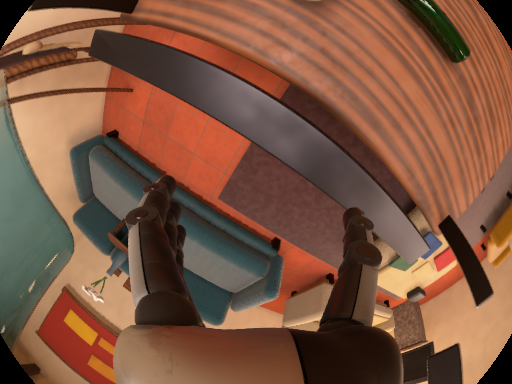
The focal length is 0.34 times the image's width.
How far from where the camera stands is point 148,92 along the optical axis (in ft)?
3.619

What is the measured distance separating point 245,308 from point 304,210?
3.532 ft

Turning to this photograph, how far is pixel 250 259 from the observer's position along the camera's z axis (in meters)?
1.356

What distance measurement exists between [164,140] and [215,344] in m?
1.578

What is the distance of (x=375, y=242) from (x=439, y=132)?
1121 millimetres

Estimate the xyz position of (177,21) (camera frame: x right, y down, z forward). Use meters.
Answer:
(-0.167, -0.362, 0.221)

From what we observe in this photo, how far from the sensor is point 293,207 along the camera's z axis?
136.2 centimetres

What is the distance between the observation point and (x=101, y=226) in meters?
1.321

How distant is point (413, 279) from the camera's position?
918mm

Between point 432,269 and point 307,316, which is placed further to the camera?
point 307,316

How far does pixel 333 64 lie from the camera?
230 mm

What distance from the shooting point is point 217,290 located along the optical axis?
63.94 inches

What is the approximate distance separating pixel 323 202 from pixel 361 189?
1.026m

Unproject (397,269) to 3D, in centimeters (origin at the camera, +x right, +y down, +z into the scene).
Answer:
(101.1, 55.4, 88.7)

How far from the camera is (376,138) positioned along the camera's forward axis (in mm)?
278

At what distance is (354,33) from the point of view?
0.184m

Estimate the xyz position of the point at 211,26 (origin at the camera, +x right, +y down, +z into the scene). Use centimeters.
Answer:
(-8.6, -32.0, 22.6)

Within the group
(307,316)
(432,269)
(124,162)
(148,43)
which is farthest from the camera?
(307,316)

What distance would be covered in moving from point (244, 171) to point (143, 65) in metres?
1.056

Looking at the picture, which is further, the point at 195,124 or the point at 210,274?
the point at 210,274

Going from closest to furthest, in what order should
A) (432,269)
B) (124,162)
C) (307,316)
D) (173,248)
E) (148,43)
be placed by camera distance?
1. (173,248)
2. (148,43)
3. (432,269)
4. (124,162)
5. (307,316)

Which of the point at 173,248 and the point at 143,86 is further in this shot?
the point at 143,86

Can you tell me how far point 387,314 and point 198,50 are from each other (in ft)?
12.376
